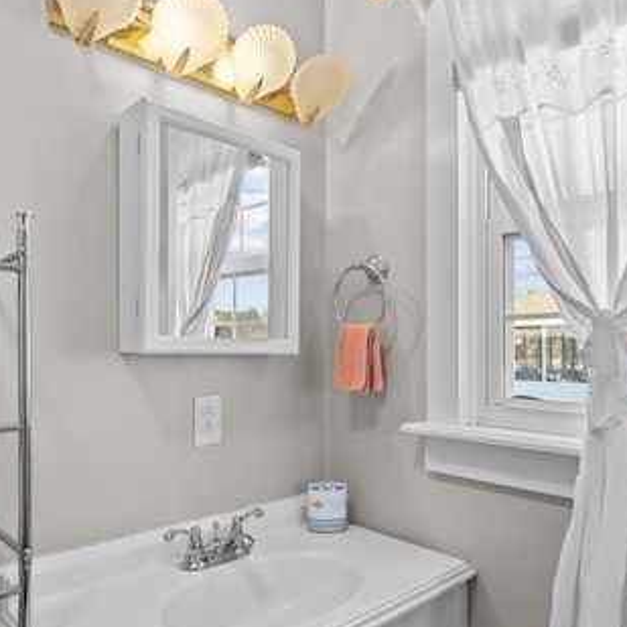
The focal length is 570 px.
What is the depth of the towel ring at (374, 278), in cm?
163.7
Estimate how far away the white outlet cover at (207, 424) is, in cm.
149.4
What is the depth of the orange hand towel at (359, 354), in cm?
157.5
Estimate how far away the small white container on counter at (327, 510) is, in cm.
161.5
